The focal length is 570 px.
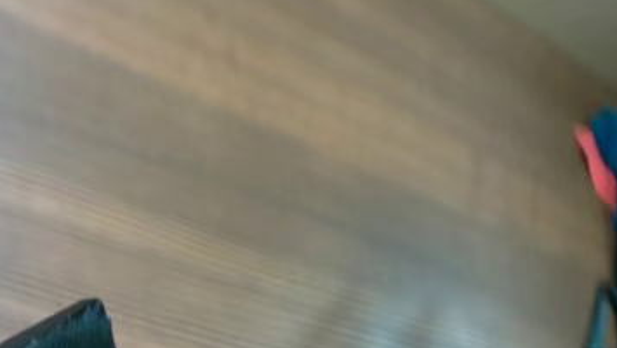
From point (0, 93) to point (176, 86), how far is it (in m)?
0.14

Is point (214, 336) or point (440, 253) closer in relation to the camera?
point (214, 336)

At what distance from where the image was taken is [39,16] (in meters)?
0.50

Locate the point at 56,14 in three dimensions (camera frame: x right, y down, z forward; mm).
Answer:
(-213, -137, 504)

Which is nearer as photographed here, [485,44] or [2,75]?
[2,75]

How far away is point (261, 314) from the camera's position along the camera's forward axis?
49.7 cm

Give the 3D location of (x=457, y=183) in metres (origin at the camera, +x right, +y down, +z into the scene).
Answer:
(0.182, 0.012, 0.671)

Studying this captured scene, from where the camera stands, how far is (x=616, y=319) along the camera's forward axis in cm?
42.4

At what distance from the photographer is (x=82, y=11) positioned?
0.52 metres

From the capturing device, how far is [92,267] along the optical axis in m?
0.45

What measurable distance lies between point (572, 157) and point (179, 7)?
1.966ft

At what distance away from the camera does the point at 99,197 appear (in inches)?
18.46

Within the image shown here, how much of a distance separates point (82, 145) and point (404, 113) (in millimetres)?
352

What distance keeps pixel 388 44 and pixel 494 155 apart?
20.3 centimetres

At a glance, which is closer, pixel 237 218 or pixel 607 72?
pixel 237 218

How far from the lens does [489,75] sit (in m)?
0.78

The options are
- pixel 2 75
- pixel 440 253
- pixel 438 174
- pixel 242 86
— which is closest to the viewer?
pixel 2 75

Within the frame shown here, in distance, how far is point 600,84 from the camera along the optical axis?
3.083 ft

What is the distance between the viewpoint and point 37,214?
44.4cm

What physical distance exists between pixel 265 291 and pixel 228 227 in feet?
0.21

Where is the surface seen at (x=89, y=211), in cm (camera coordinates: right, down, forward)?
(-16.5, 2.7, 46.2)

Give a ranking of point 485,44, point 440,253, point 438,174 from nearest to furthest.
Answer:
point 440,253, point 438,174, point 485,44

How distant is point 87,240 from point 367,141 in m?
0.30
